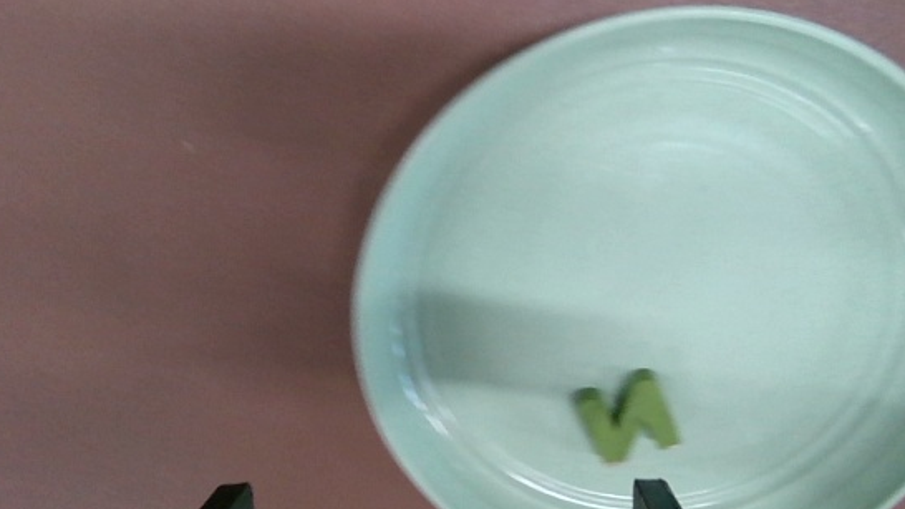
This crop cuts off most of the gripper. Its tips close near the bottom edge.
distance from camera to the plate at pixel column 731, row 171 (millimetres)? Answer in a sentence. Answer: The plate at pixel column 731, row 171 sits about 201 millimeters away.
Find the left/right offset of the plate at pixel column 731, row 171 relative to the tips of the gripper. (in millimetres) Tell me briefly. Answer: Roughly 88 millimeters right.
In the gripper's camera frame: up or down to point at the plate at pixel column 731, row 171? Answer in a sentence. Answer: The gripper should go up.
